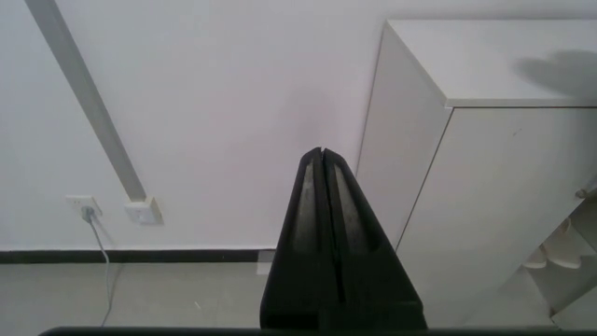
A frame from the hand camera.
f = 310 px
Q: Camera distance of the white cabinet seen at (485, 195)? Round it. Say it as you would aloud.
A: forty-one centimetres
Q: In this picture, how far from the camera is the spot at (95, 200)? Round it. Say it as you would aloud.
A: eighty-two centimetres
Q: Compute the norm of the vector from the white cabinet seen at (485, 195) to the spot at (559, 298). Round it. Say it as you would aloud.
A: fifty-nine centimetres
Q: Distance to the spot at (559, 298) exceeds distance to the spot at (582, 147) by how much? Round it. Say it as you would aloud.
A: thirty-nine centimetres
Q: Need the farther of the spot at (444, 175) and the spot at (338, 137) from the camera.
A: the spot at (338, 137)
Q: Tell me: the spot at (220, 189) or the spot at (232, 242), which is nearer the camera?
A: the spot at (220, 189)
